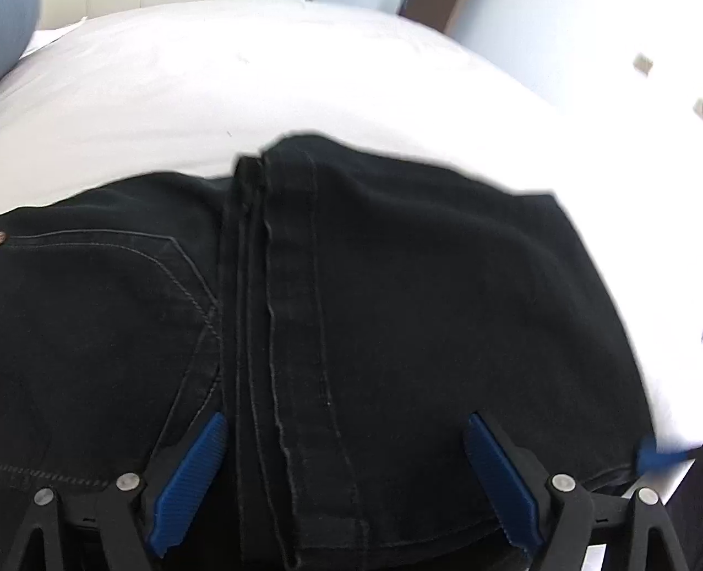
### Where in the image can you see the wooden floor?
I'd need a view that shows the wooden floor, and this one doesn't.

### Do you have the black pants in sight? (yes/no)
Yes.

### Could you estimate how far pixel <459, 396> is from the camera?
Pixel <459, 396> appears at a camera distance of 12.9 centimeters.

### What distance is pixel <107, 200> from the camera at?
The distance from the camera to pixel <107, 200> comes out to 15.4 centimeters.

